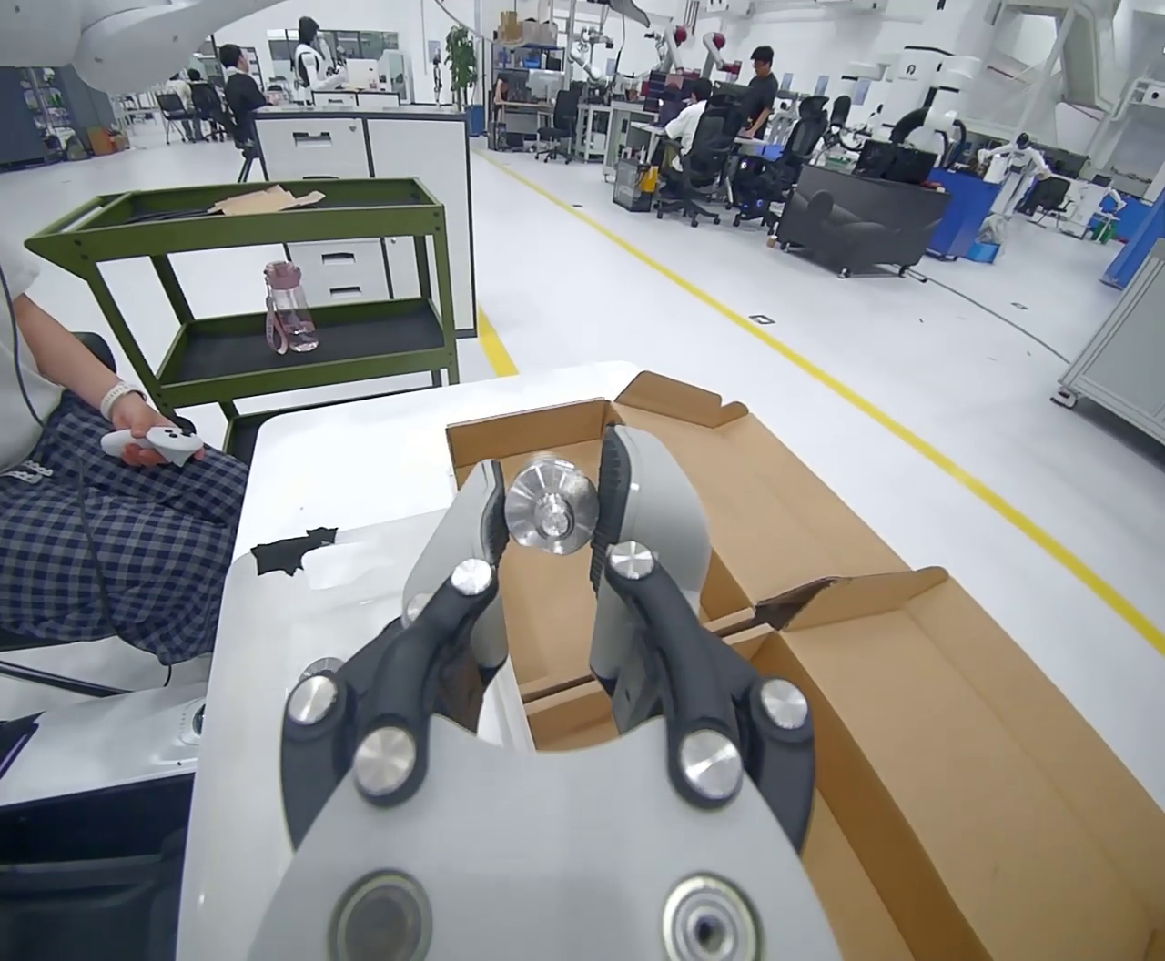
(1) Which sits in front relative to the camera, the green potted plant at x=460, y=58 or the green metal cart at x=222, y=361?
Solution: green metal cart
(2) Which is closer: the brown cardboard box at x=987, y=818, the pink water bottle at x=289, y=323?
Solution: brown cardboard box
